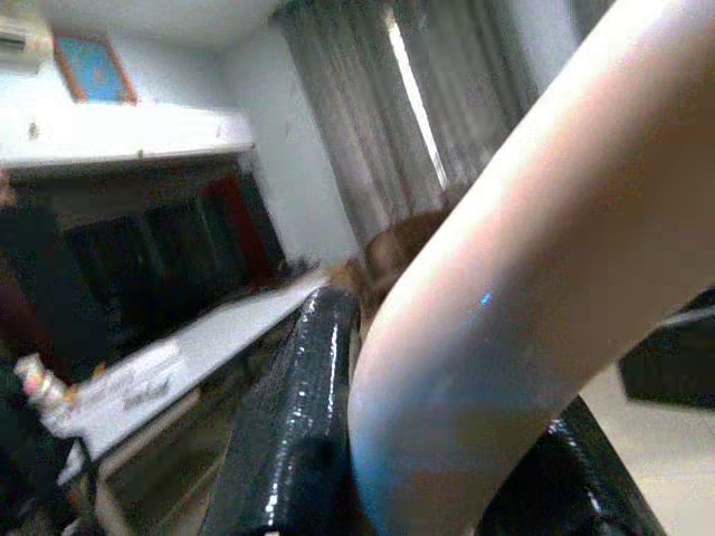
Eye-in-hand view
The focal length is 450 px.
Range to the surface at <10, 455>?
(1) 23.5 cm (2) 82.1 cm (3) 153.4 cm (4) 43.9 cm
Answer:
(2) 82.1 cm
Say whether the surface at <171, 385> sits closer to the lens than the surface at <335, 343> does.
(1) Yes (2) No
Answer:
(2) No
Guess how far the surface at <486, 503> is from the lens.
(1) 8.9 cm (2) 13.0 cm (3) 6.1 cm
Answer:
(3) 6.1 cm
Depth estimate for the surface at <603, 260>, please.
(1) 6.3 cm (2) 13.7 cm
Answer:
(1) 6.3 cm
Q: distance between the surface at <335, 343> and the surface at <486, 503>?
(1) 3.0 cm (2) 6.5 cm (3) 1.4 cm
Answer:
(1) 3.0 cm
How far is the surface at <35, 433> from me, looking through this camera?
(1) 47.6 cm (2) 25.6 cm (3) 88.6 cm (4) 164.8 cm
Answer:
(3) 88.6 cm
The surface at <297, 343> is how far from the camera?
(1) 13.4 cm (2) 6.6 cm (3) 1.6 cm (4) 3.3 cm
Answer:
(2) 6.6 cm
